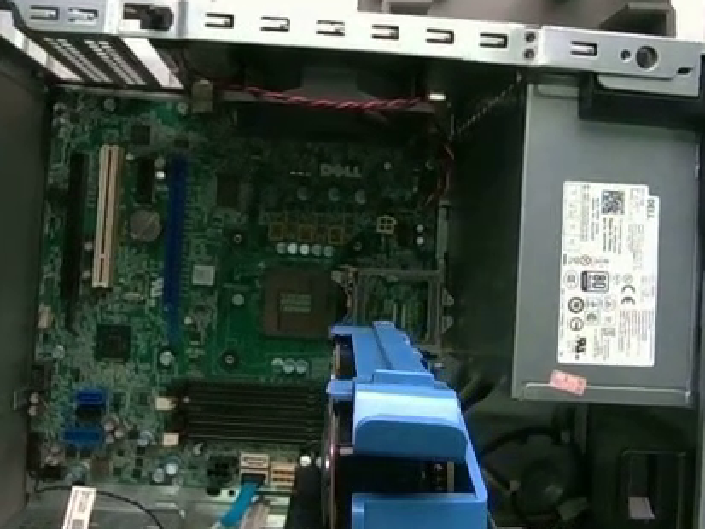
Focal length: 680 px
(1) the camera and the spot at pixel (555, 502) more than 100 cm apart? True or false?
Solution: false
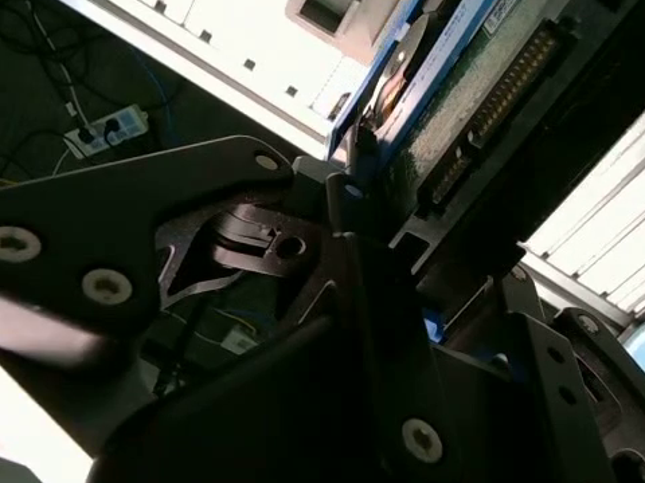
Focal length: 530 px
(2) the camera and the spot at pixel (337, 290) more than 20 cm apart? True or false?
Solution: false
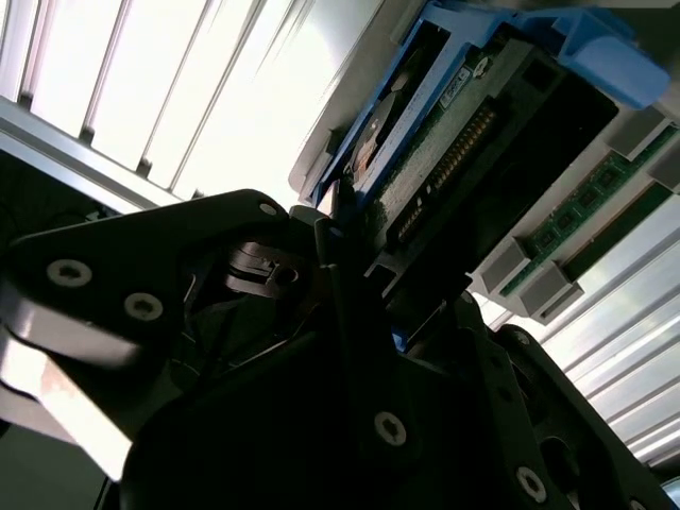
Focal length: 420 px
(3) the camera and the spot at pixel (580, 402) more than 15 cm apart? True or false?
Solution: false
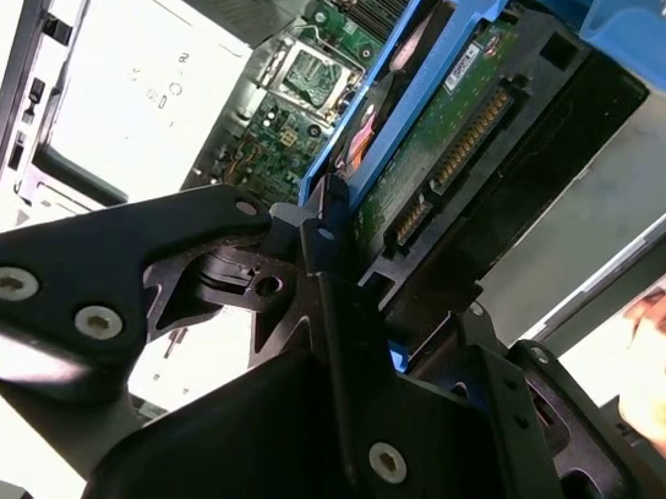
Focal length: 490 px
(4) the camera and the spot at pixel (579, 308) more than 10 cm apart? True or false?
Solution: true
